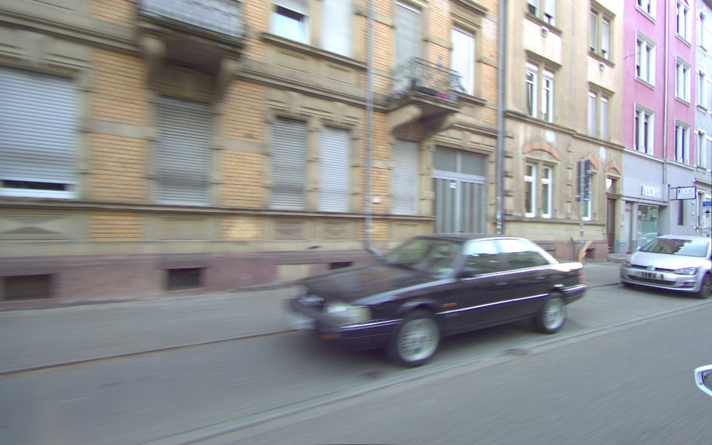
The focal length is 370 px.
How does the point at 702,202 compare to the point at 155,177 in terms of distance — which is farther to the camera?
the point at 702,202

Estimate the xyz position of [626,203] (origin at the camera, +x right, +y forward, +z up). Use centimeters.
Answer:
(1319, 1795, 106)

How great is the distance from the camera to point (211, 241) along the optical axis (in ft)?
23.9

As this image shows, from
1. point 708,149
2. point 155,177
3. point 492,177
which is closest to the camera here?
point 155,177

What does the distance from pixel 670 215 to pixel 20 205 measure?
2669 centimetres

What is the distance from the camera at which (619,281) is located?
10.4 meters

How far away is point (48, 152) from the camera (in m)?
6.12

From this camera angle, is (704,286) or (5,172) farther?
(704,286)

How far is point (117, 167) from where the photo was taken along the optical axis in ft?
21.3

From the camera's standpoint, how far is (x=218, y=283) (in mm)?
7246

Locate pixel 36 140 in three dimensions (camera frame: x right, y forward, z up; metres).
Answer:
(-5.32, 6.04, 1.34)

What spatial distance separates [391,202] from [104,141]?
6562 millimetres

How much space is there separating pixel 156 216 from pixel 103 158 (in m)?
1.26

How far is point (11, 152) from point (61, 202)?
42.0 inches

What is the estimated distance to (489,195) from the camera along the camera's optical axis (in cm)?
1200

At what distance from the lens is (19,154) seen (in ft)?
19.5

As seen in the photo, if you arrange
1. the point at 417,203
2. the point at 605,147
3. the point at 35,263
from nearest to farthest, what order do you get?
the point at 35,263 < the point at 417,203 < the point at 605,147

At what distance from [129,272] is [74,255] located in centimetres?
84

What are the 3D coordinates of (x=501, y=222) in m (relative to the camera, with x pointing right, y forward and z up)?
(4.79, 12.21, 0.09)

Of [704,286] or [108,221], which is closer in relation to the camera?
[108,221]

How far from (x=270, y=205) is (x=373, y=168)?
2906 millimetres

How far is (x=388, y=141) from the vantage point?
9.72 m

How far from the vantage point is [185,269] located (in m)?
7.15
